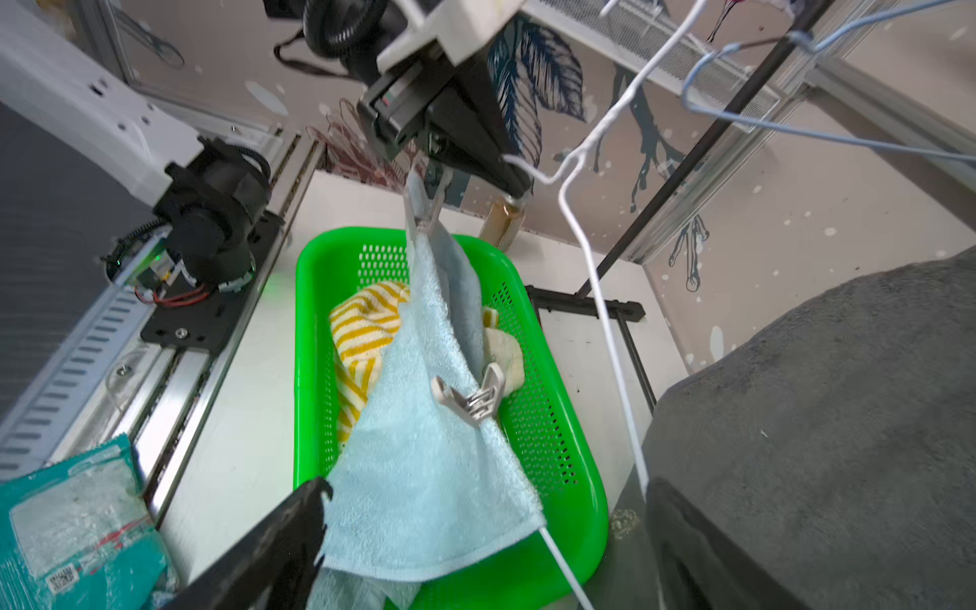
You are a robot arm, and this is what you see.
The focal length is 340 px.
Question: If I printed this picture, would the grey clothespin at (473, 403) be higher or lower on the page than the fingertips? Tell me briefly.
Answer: The grey clothespin at (473, 403) is higher in the picture.

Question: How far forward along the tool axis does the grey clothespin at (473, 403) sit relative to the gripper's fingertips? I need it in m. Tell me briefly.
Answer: That'd be 0.090 m.

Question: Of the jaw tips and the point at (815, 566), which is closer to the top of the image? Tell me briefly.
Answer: The jaw tips are nearer the top of the image than the point at (815, 566).

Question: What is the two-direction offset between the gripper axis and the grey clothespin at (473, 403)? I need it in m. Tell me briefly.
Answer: Move 0.008 m left and 0.050 m down.

